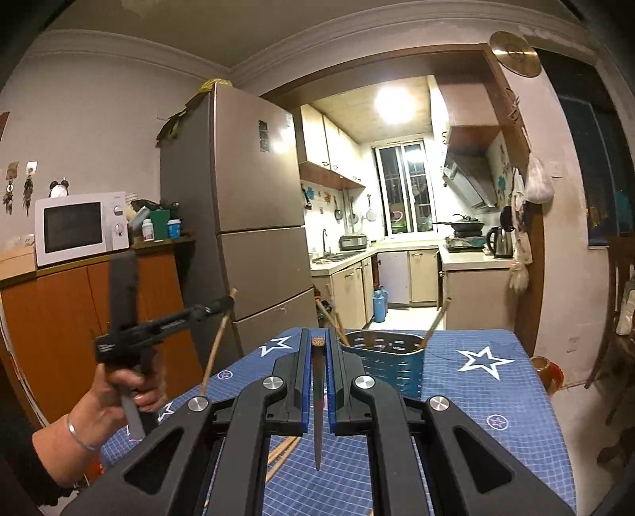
What's the camera depth reading for pixel (376, 194)?
1. 5.49 meters 2. 3.37 meters
2. 3.37 meters
What's the depth to pixel (229, 344)?
1. 1.51 meters 2. 0.99 meters 3. 0.65 meters
2. 0.99 meters
Length of the straight line joining pixel (135, 392) and pixel (417, 172)?
1. 13.83 meters 2. 7.16 meters 3. 26.71 meters 4. 3.71 meters
4. 3.71 meters
Estimate how far from the lens pixel (288, 297) is.
1. 0.43 meters 2. 1.20 meters 3. 0.72 meters
2. 1.20 meters
Identify whichever of pixel (384, 321) and pixel (417, 172) lies farther from the camera.
1. pixel (417, 172) 2. pixel (384, 321)
1. pixel (417, 172)
I need to know which is nearer the camera, pixel (430, 110) or pixel (135, 392).
1. pixel (135, 392) 2. pixel (430, 110)
1. pixel (135, 392)
what's the real distance pixel (288, 297) to pixel (430, 110)
1. 8.31 meters 2. 2.59 meters 3. 5.63 meters 4. 3.82 meters
2. 2.59 meters
Length of the straight line joining pixel (376, 194) and pixel (229, 344)?
1. 5.54 meters 2. 3.04 meters
2. 3.04 meters
